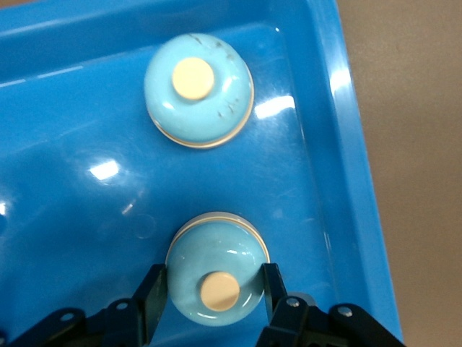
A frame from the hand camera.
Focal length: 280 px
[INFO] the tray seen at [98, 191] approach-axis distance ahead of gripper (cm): 2
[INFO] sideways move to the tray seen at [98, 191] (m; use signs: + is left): +0.08
